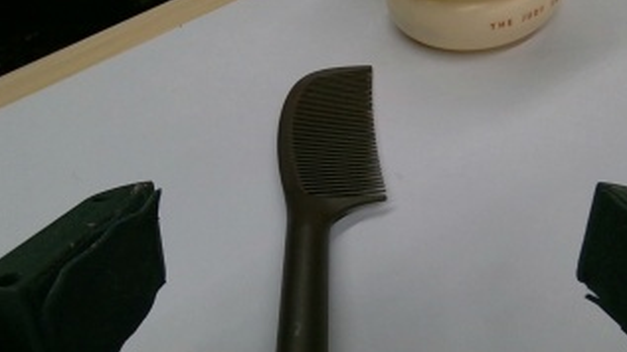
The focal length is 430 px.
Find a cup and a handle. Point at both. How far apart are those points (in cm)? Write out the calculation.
Cup: at (475, 2), depth ≈ 22.4 cm
Handle: at (301, 315), depth ≈ 15.5 cm
Difference across the image ≈ 16.7 cm
Depth difference = 22.4 - 15.5 = 6.9 cm
Distance = √(difference across the image² + depth difference²) = √(16.7² + 6.9²) = 18.1 cm
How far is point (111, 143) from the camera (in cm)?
26.0
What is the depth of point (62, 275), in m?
0.06
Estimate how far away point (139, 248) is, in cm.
8.3
